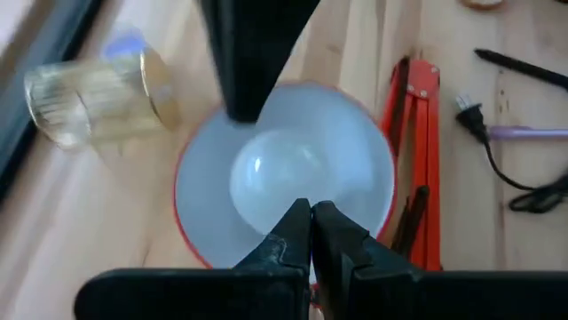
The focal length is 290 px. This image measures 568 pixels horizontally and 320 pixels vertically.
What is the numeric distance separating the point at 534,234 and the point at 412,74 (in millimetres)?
190

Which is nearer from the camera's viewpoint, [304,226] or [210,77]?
[304,226]

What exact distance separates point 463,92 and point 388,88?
82 mm

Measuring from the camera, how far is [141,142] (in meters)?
0.307

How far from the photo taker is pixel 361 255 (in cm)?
6.3

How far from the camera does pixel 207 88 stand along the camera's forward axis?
1.067ft

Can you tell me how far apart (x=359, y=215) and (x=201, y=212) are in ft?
0.269

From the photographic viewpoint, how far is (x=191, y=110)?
1.041 ft

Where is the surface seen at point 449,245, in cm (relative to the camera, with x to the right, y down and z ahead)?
(14.9, 7.6, 26.1)

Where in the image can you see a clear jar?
[93, 99]

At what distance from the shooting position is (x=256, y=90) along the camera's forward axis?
126mm

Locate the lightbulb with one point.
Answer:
(280,182)

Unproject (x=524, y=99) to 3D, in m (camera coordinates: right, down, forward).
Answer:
(0.257, -0.068, 0.306)

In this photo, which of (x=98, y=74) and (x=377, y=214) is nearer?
(x=377, y=214)

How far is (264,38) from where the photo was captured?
11.6cm

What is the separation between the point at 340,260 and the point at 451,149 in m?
0.275

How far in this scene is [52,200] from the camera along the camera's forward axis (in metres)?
0.290

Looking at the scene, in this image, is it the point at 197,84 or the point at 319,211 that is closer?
the point at 319,211

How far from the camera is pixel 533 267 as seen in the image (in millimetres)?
253
